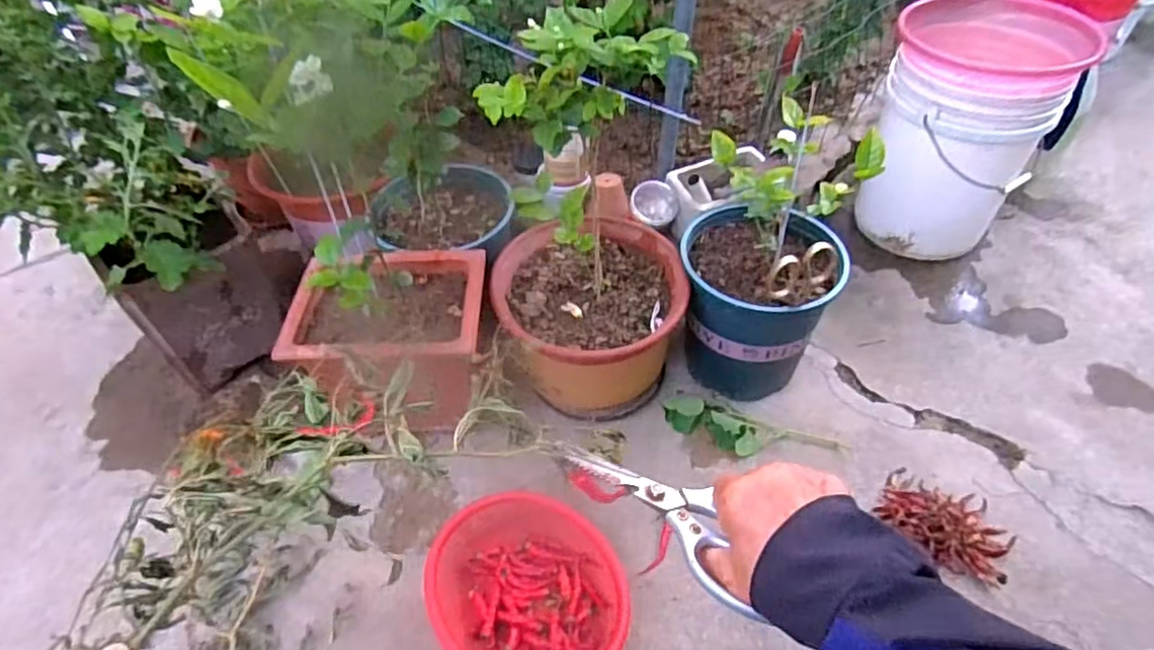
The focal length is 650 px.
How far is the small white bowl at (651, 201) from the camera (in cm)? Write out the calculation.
Edges: (629, 204), (678, 204)
Actual size ≈ 8.9 cm
Apparent size = 678 - 629 = 49 px
Depth = focal length × actual size / apparent size = 650 × 8.9 / 49 = 118.1 cm
